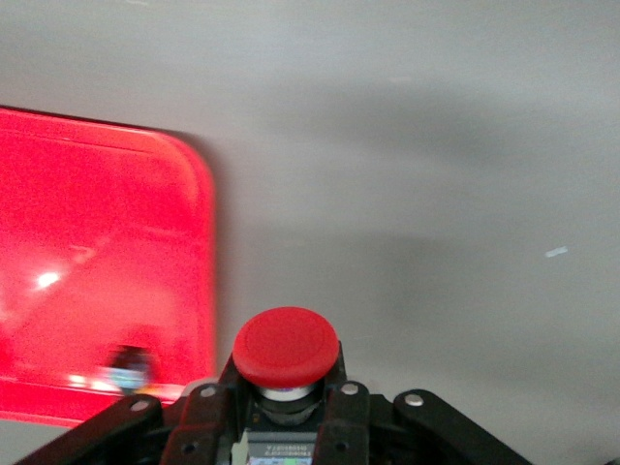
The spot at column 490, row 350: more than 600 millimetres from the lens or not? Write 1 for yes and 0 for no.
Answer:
0
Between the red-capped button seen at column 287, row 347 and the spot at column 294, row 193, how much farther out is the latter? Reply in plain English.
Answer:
From the viewpoint, the spot at column 294, row 193 is farther than the red-capped button seen at column 287, row 347 by approximately 149 millimetres.
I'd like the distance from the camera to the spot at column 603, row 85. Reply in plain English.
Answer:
The range from the camera to the spot at column 603, row 85 is 229 millimetres.
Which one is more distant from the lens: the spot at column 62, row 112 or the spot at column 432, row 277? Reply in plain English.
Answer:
For the spot at column 62, row 112 versus the spot at column 432, row 277, the deeper object is the spot at column 432, row 277.
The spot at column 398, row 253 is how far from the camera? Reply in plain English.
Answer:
The depth of the spot at column 398, row 253 is 296 millimetres.
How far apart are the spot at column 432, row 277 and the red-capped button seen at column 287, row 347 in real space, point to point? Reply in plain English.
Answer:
Going straight from the spot at column 432, row 277 to the red-capped button seen at column 287, row 347 covers 207 millimetres.
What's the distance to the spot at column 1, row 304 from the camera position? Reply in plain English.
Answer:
The distance from the camera to the spot at column 1, row 304 is 350 millimetres.
